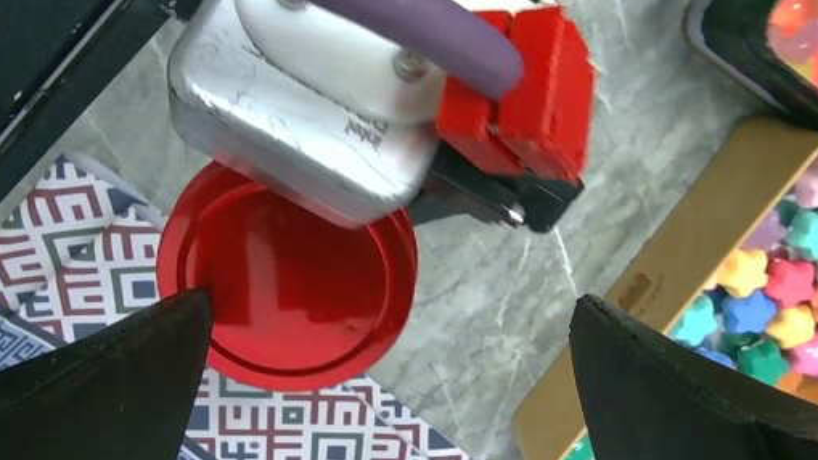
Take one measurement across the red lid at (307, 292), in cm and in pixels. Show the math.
True size: about 6.1 cm
Opposite edges: (159, 255), (406, 318)
Size in pixels = sqrt((406 - 159)^2 + (318 - 255)^2) = 255 px
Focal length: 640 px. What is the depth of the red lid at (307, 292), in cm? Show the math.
Depth = focal length * true size / size in pixels = 640 * 6.1 / 255 = 15.3 cm
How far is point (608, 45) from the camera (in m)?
0.257
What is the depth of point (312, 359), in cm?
16.0
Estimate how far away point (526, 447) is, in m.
0.293
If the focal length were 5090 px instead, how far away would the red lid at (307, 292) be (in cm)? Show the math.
Depth = focal length * true size / size in pixels = 5090 * 6.1 / 255 = 121.8 cm
